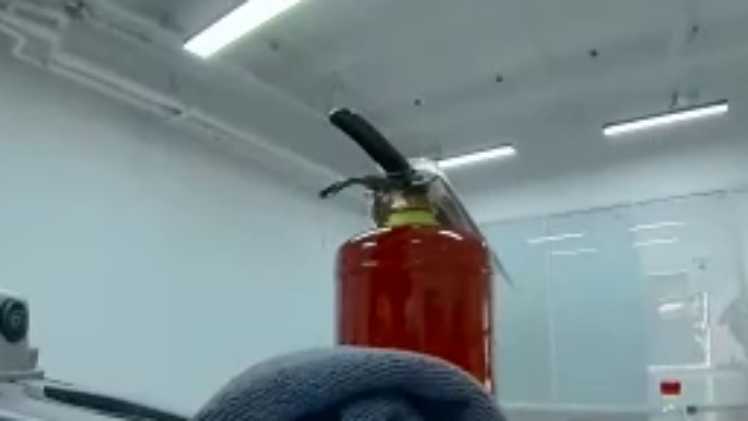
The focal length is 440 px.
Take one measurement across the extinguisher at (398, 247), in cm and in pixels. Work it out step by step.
Actual size ≈ 11.7 cm
Edges: (338, 246), (490, 250)
Size in the image = sqrt((490 - 338)^2 + (250 - 246)^2) = 152 px
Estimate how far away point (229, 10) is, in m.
2.47
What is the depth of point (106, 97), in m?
3.41
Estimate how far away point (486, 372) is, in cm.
30.7
